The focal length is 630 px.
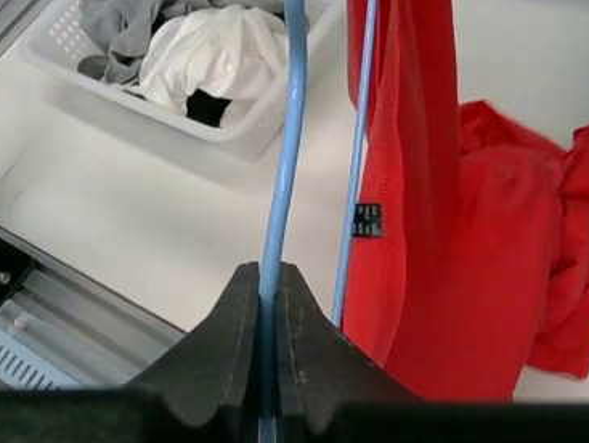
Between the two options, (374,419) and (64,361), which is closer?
(374,419)

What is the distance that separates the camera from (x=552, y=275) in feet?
1.706

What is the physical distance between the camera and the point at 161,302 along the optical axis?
2.056 ft

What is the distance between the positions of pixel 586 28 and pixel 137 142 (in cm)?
51.7

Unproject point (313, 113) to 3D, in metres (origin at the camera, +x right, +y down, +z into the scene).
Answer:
(0.021, -0.122, 0.699)

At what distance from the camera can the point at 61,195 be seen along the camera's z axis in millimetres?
726

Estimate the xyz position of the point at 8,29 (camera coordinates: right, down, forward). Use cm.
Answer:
(-42.1, -28.2, 89.2)

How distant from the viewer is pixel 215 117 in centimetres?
69.3

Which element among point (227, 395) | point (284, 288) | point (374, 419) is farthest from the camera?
point (284, 288)

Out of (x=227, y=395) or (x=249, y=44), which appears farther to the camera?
(x=249, y=44)

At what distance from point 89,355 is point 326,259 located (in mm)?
252

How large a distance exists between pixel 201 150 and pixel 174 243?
0.383ft

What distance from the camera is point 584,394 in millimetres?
504

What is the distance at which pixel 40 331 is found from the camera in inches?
25.18

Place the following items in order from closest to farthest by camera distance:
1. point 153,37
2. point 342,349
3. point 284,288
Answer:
point 342,349 → point 284,288 → point 153,37

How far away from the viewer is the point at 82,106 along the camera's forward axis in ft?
2.580

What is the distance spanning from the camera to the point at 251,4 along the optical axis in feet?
2.214

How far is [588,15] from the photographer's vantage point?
680 mm

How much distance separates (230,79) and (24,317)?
329 mm

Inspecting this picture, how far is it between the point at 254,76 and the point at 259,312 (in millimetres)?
551

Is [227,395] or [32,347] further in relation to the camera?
[32,347]

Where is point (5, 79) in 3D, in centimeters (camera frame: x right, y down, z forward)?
(-40.6, -20.0, 85.4)

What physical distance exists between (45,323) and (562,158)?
534 millimetres
